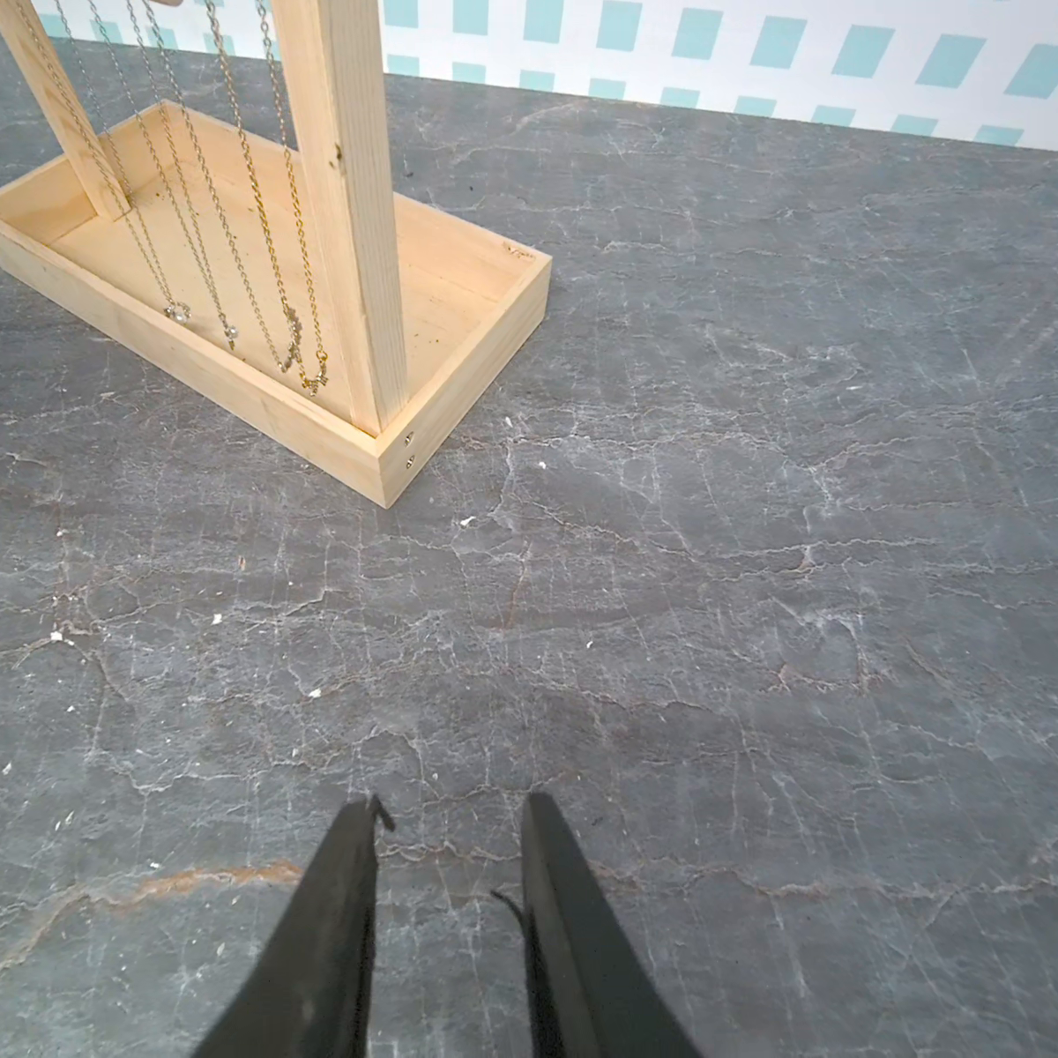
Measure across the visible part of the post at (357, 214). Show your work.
Physical size: about 2.7 cm
Edge pixels: (310, 218), (394, 212)
Apparent size = sqrt((394 - 310)^2 + (218 - 212)^2) = 84 px
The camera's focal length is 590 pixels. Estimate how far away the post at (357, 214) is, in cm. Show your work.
Distance = focal length * physical size / apparent size = 590 * 2.7 / 84 = 19.0 cm
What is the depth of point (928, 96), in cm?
46.2
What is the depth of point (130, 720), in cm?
22.6
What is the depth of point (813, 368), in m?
0.329
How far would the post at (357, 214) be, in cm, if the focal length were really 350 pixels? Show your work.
Distance = focal length * physical size / apparent size = 350 * 2.7 / 84 = 11.3 cm
